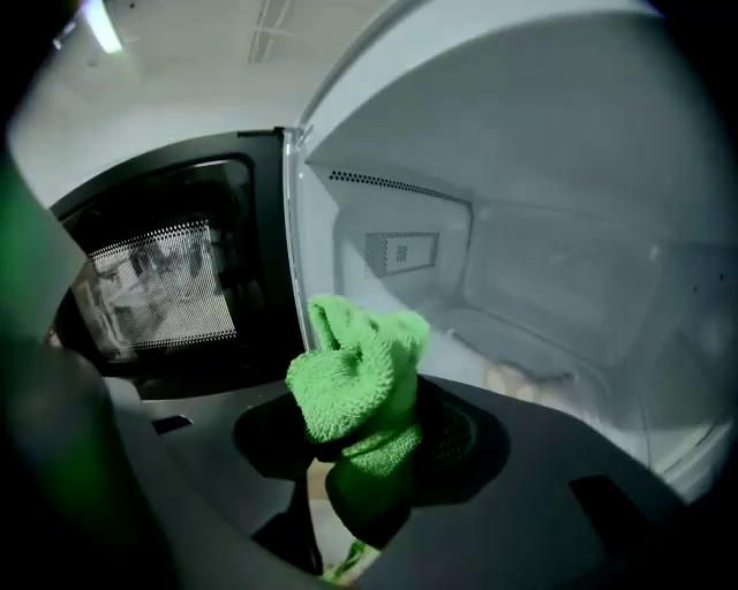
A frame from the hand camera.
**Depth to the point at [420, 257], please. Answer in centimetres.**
23.7 cm

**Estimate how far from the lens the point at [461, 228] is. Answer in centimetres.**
24.2 cm

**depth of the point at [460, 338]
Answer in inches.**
7.6 in

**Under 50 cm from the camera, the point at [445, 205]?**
yes

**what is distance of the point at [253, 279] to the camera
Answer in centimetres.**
12.1 cm

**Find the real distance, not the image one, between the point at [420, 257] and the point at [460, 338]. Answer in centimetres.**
11.9 cm

